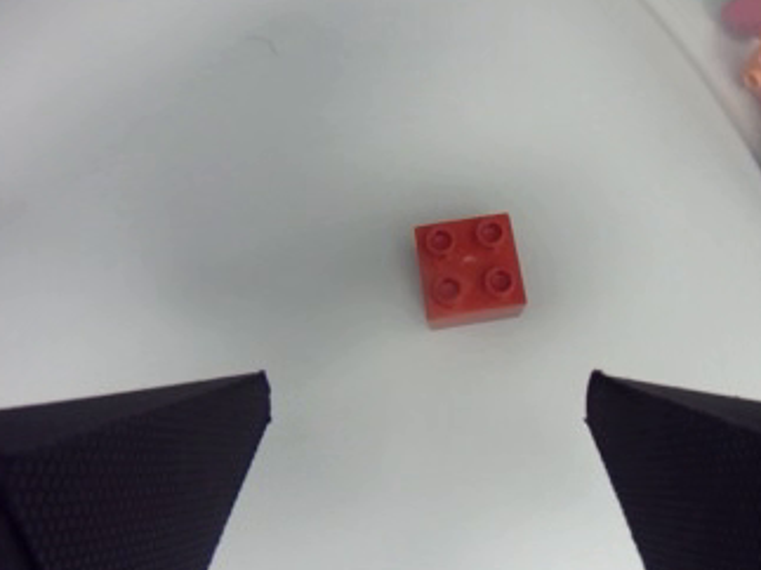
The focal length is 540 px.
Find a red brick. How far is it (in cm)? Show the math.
Location: (474, 274)
Edges: (460, 220), (477, 322)
Size in the image = sqrt((477 - 460)**2 + (322 - 220)**2) = 103 px
Real size ~ 3.3 cm
Distance = focal length * real size / size in the image = 540 * 3.3 / 103 = 17.3 cm
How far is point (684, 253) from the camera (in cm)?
18.8
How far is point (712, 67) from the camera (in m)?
0.201
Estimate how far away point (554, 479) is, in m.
0.165
